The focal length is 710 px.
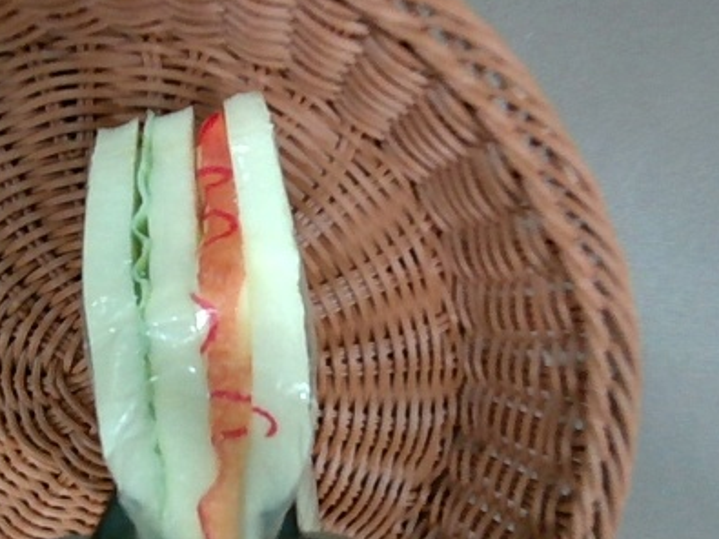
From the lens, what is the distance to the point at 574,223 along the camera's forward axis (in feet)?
0.621

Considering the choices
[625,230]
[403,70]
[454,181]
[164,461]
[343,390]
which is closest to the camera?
[164,461]

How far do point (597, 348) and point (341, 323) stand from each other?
0.249 ft

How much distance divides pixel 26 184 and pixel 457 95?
0.131 m

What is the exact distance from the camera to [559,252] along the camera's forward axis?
0.618ft

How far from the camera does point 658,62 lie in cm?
23.8

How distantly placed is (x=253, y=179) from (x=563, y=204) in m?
0.085

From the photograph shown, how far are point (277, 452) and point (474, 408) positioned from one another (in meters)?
0.116

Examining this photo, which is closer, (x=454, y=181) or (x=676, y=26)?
(x=454, y=181)

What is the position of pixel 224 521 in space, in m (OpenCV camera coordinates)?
(-0.025, 0.047, 0.133)

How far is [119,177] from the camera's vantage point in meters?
0.149

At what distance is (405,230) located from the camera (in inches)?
8.86

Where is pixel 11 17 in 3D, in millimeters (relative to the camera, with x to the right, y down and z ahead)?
(-98, -71, 187)

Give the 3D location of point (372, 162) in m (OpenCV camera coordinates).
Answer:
(0.004, -0.033, 0.221)

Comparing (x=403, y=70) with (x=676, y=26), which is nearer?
(x=403, y=70)

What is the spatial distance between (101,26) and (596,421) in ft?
0.585

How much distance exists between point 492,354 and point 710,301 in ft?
0.294

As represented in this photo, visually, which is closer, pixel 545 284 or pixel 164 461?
pixel 164 461

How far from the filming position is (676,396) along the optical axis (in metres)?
0.268

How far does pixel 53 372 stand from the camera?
0.728ft

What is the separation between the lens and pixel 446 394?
241mm

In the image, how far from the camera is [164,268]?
0.461ft

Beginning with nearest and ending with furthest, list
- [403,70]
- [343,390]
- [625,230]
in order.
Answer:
[403,70]
[343,390]
[625,230]
